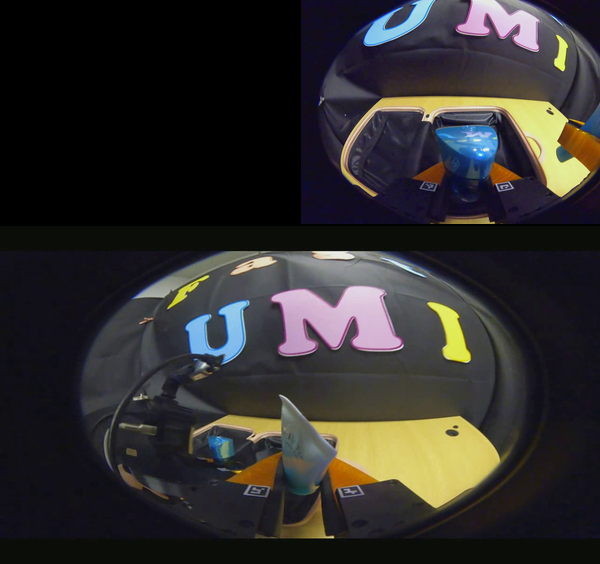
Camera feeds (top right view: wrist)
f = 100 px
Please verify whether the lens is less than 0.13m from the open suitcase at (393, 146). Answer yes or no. no
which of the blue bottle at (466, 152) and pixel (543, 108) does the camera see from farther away pixel (543, 108)
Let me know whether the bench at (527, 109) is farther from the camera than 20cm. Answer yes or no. yes
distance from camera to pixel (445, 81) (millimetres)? around 399mm
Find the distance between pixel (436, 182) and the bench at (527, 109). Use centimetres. around 50.3cm
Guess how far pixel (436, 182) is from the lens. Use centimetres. around 7.5cm
